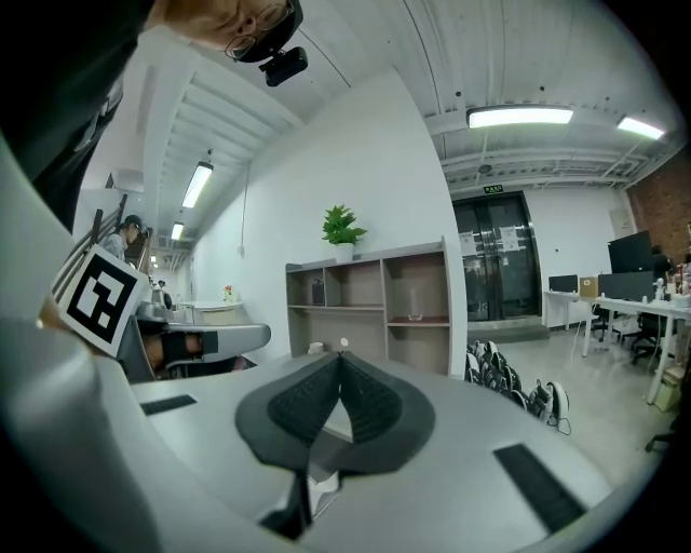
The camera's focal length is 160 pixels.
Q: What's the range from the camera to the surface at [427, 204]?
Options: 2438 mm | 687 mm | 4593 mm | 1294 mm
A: 687 mm
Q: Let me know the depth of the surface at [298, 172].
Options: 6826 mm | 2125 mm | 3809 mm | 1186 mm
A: 1186 mm
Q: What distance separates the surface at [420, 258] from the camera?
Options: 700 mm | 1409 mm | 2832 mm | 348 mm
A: 700 mm
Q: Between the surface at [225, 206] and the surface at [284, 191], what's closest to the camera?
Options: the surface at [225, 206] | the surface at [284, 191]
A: the surface at [284, 191]
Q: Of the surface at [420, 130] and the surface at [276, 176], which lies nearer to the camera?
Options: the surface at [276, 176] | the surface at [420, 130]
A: the surface at [420, 130]
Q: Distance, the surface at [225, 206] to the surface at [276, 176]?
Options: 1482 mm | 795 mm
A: 1482 mm
